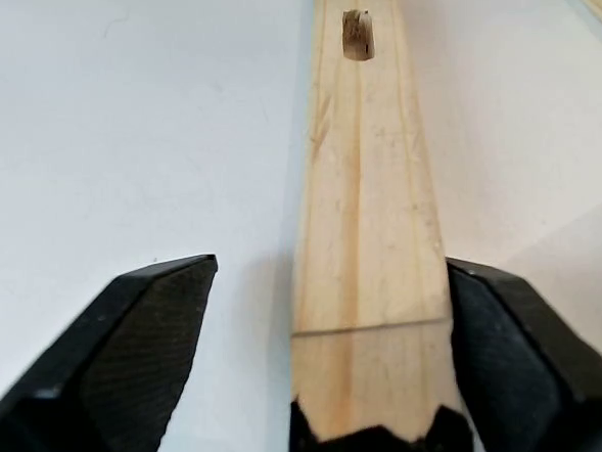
Please determine whether the small mortise located at (x=358, y=34) is closer to the camera than pixel (x=212, y=437). Return a boolean. False
Please determine whether pixel (x=235, y=196) is closer to the camera than pixel (x=307, y=346). Return a boolean. False
distance from the small mortise located at (x=358, y=34) to pixel (x=212, y=437)? 15.6 cm
Is pixel (x=181, y=319) in excess of 10 cm from the lens? Return a boolean. False
